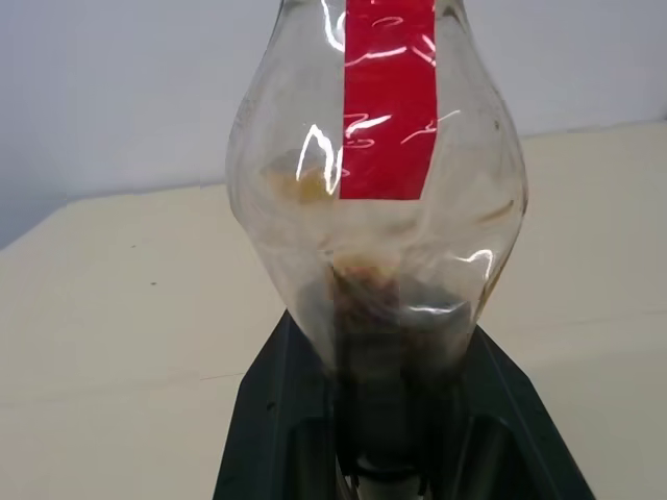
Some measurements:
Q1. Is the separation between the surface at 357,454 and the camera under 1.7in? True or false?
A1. false

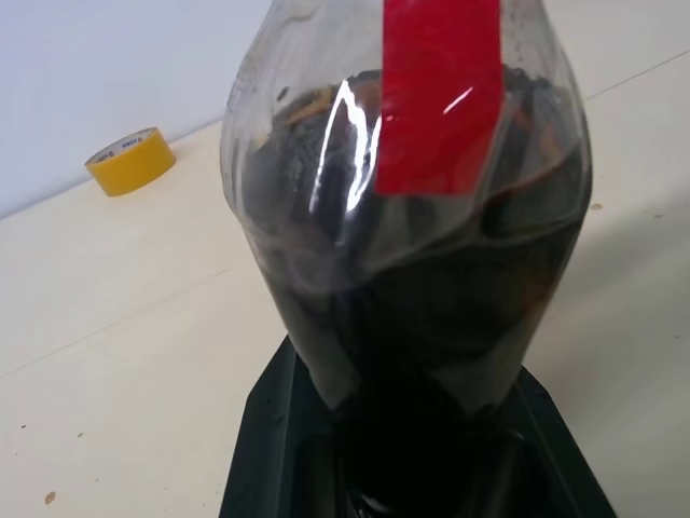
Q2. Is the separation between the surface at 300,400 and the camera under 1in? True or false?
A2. false

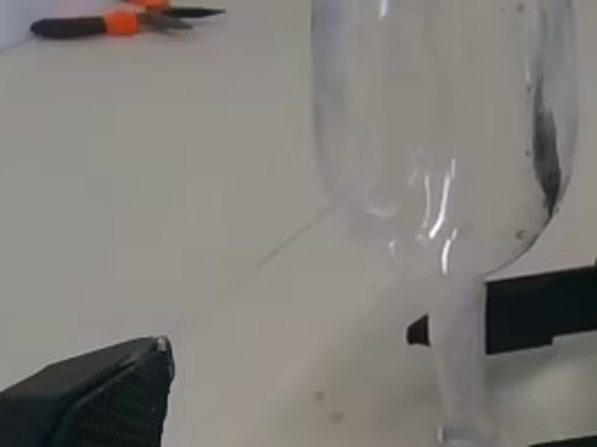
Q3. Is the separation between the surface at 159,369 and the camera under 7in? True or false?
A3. true

